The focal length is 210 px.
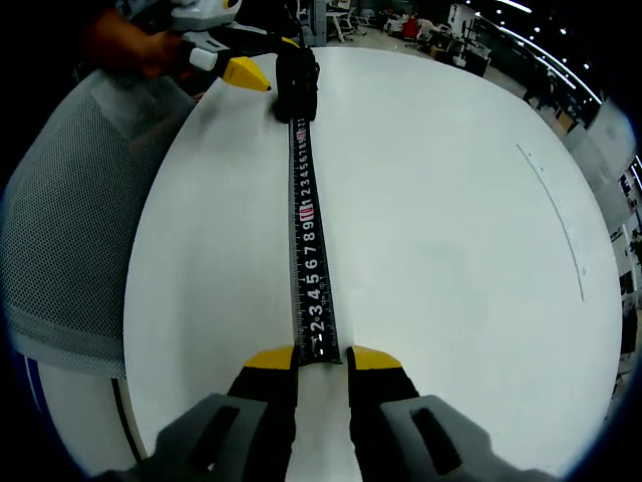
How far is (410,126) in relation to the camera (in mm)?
219

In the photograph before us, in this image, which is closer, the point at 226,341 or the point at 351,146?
the point at 226,341

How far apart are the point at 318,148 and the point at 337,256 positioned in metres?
0.117

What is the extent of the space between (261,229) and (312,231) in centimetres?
4.2

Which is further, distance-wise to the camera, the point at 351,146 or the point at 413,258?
the point at 351,146

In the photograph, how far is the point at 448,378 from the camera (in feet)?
0.376

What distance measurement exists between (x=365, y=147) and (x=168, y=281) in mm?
226

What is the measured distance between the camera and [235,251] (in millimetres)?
153

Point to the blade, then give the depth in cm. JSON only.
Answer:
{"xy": [306, 231], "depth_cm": 15.0}

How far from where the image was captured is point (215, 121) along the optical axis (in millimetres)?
232

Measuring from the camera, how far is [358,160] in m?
0.190

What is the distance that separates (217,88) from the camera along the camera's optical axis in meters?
0.289

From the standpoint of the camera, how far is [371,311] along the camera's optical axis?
13.6 cm

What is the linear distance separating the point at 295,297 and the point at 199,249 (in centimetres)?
9.2

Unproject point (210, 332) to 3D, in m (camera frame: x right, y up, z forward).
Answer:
(-0.082, -0.060, 0.129)

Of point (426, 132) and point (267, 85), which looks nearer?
point (267, 85)

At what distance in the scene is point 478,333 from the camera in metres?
0.126

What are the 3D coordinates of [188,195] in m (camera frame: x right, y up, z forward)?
(-0.137, 0.054, 0.177)
